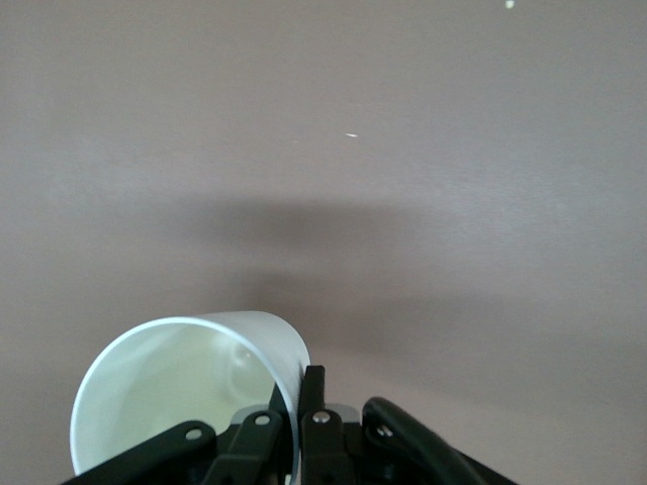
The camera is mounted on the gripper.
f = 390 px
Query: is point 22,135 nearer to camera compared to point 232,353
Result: no
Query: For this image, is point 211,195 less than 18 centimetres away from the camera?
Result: no
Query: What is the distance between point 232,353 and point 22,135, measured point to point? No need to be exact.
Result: 26 centimetres
